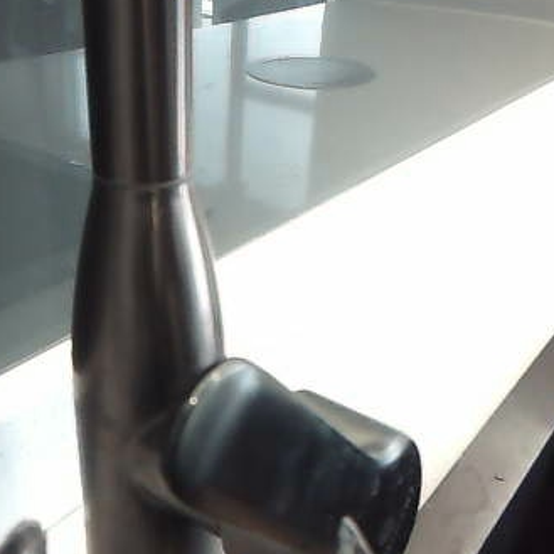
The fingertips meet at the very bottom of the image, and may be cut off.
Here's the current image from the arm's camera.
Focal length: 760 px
How far away is the lever handle seen at (293,474) from the hand's fingertips? Answer: 0.069 metres.
Left of the end effector or right of it, where's the round steel disc seen at (307,71)? Answer: Going by the photo, right.
What is the depth gap between the gripper fingertips and the faucet seen at (142,261), along the approach direction only? Answer: It's 0.090 metres.
